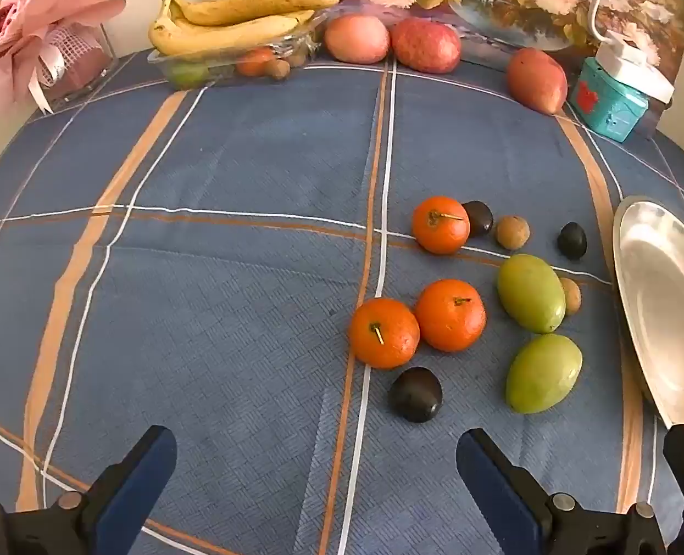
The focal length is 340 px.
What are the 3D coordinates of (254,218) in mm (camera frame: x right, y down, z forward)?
(-60, -42, 227)

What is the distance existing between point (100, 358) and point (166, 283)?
7.0cm

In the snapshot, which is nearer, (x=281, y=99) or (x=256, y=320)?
(x=256, y=320)

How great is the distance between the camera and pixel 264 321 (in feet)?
0.628

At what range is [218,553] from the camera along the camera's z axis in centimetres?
12.5

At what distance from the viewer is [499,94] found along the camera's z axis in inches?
12.46

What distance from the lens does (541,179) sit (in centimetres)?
24.9

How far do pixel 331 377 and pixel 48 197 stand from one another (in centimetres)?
35.6

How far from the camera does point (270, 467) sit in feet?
0.498

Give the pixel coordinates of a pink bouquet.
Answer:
(28,31)

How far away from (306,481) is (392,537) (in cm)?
5.6

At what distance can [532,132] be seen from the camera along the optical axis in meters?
0.281

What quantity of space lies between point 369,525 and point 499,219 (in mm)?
219

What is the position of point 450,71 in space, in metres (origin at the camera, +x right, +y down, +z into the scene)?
(0.131, -0.249, 0.334)

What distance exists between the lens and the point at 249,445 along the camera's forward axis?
6.19 inches

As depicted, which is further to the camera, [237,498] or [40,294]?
[40,294]

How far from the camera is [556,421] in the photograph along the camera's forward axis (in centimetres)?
16.3

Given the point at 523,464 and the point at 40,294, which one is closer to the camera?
the point at 523,464
